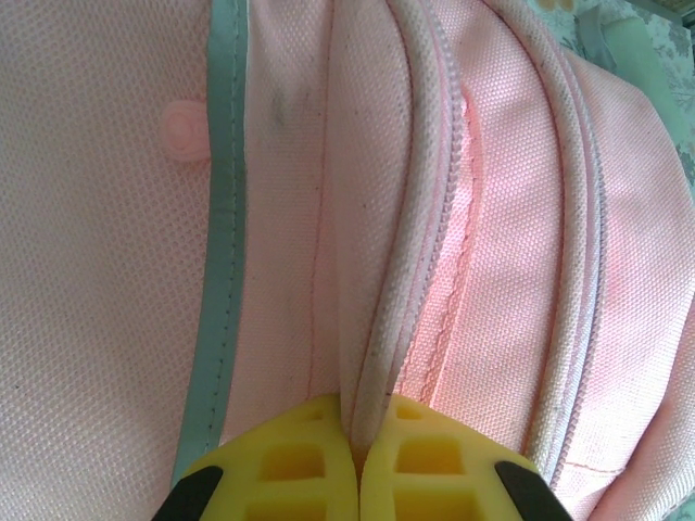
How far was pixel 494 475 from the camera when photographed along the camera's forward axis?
59 mm

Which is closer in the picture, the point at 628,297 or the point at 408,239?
the point at 408,239

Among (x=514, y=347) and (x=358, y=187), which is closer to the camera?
(x=358, y=187)

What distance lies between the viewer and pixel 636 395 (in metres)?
0.106

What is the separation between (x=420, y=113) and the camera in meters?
0.072

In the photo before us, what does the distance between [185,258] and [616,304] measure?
0.104 m

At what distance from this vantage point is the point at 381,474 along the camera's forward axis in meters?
0.060

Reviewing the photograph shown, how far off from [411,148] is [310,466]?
0.056 metres

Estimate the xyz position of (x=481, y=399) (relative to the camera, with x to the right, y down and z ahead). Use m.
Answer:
(0.031, 0.033, 0.100)

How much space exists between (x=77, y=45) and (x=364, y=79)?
0.069m

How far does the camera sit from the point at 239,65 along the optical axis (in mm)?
92

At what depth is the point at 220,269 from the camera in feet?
0.322

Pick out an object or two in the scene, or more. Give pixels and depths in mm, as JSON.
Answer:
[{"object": "plain round pink stud", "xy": [182, 130], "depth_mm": 95}]

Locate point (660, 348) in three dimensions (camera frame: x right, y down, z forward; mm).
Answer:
(80, 23, 108)

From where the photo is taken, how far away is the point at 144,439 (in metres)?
0.101

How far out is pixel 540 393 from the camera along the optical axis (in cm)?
9.9

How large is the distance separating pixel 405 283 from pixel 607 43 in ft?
1.891
